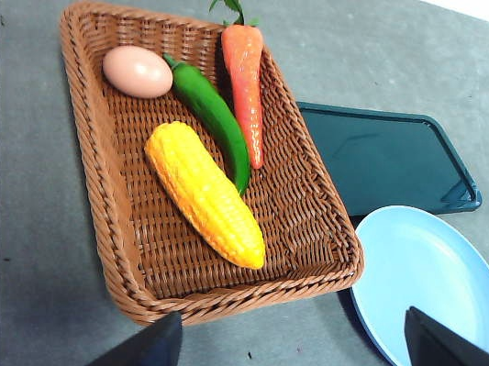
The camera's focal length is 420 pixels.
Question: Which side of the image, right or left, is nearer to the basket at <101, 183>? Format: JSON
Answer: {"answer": "left"}

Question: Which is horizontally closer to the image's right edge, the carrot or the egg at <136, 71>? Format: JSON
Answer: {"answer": "the carrot"}

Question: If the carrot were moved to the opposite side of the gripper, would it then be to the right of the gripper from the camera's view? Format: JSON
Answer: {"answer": "yes"}

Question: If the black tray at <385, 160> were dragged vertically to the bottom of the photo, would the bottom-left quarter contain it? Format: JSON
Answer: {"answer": "no"}

